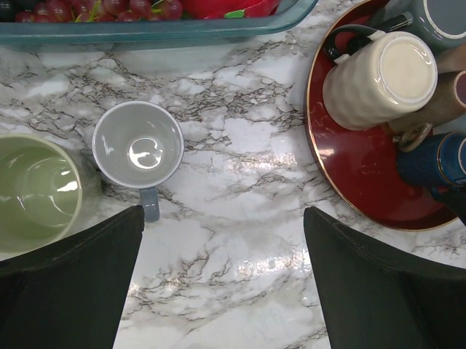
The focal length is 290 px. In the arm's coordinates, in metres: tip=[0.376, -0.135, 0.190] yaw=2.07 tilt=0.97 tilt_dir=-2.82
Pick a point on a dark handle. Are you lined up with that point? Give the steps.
Dark handle: pixel (371, 33)
Spot straight below the gripper: (190, 206)
Gap right in the image ≈ 0.173 m
Gap up in the image ≈ 0.178 m
Image right, in the arm's axes = (cos(yaw), sin(yaw)) = (cos(2.07), sin(2.07)) = (-0.479, 0.878)
Image up, in the arm's axes = (-sin(yaw), cos(yaw)) = (-0.878, -0.479)
Move = gap right × image right + gap up × image up = 0.173 × (-0.479, 0.878) + 0.178 × (-0.878, -0.479) = (-0.239, 0.067) m
Target = tip + move = (0.376, -0.135) + (-0.239, 0.067) = (0.137, -0.068) m
Length of the move = √((-0.239)² + 0.067²) = 0.248 m
Lined up (within 0.02 m)? 0.248 ≥ 0.02, so no
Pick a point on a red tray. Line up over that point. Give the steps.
Red tray: pixel (354, 160)
Spot straight below the gripper: (190, 206)
Gap right in the image ≈ 0.206 m
Gap up in the image ≈ 0.058 m
Image right, in the arm's axes = (cos(yaw), sin(yaw)) = (cos(2.07), sin(2.07)) = (-0.479, 0.878)
Image up, in the arm's axes = (-sin(yaw), cos(yaw)) = (-0.878, -0.479)
Move = gap right × image right + gap up × image up = 0.206 × (-0.479, 0.878) + 0.058 × (-0.878, -0.479) = (-0.150, 0.153) m
Target = tip + move = (0.376, -0.135) + (-0.150, 0.153) = (0.226, 0.018) m
Length of the move = √((-0.150)² + 0.153²) = 0.214 m
Lined up before the move (within 0.02 m)? 0.214 ≥ 0.02, so no
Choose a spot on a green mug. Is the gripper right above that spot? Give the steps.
Green mug: pixel (51, 189)
Spot straight below the gripper: (190, 206)
Gap right in the image ≈ -0.139 m
Gap up in the image ≈ 0.017 m
Image right, in the arm's axes = (cos(yaw), sin(yaw)) = (cos(2.07), sin(2.07)) = (-0.479, 0.878)
Image up, in the arm's axes = (-sin(yaw), cos(yaw)) = (-0.878, -0.479)
Move = gap right × image right + gap up × image up = -0.139 × (-0.479, 0.878) + 0.017 × (-0.878, -0.479) = (0.052, -0.130) m
Target = tip + move = (0.376, -0.135) + (0.052, -0.130) = (0.428, -0.265) m
Length of the move = √(0.052² + (-0.130)²) = 0.140 m
Lined up (within 0.02 m)? 0.140 ≥ 0.02, so no
